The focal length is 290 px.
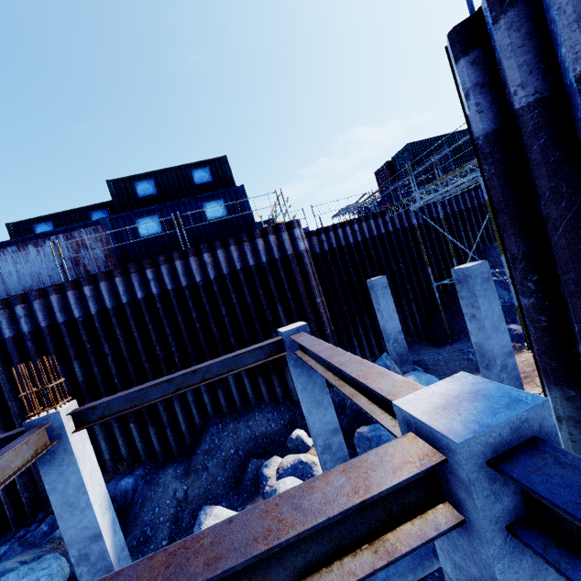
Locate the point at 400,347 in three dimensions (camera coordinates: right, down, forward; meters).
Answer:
(4.65, 2.41, 12.42)

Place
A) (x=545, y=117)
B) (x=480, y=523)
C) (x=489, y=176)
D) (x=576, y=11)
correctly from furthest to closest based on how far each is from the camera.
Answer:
1. (x=489, y=176)
2. (x=545, y=117)
3. (x=576, y=11)
4. (x=480, y=523)

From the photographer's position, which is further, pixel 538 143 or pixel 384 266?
pixel 384 266

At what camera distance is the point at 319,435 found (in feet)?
21.2

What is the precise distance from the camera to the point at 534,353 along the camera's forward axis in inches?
147

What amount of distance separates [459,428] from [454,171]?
1254cm

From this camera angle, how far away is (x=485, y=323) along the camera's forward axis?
7.42 meters

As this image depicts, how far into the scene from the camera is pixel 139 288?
10121mm

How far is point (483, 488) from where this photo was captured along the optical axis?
58.3 inches

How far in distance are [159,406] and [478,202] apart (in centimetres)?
2015

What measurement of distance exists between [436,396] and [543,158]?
2.68m

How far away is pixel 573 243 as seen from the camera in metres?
2.88

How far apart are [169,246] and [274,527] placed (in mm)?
12703

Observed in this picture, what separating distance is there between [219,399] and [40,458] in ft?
18.4

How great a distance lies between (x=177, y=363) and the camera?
10.3m

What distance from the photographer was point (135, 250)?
12413 millimetres

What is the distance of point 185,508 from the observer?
810 centimetres

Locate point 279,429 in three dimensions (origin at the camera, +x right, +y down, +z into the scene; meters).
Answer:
(-0.39, 4.82, 10.21)

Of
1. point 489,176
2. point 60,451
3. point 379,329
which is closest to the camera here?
point 489,176

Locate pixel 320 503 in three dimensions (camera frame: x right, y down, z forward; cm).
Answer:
(16, 113, 155)

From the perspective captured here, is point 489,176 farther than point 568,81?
Yes

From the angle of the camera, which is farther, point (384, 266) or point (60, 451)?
point (384, 266)

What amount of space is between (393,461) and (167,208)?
13.3m
